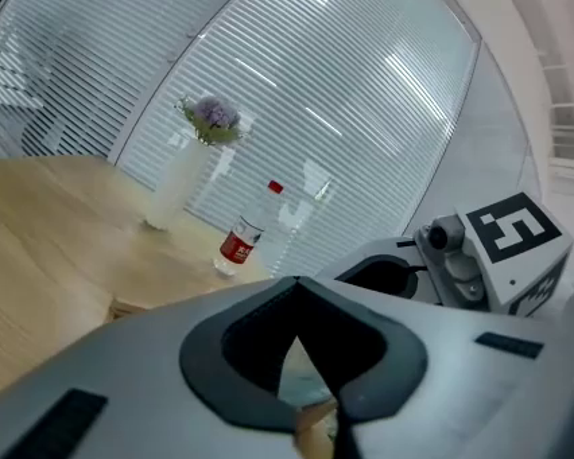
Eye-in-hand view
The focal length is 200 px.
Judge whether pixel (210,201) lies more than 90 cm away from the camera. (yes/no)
No.

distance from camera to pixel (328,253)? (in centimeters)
Roughly 77.5 cm.

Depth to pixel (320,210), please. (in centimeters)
Roughly 70.4 cm from the viewpoint.

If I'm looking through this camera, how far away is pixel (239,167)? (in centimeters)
About 59.5 cm.

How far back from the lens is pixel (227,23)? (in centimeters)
41.0 cm or so.

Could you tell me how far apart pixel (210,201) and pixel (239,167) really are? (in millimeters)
It comes to 138 mm.

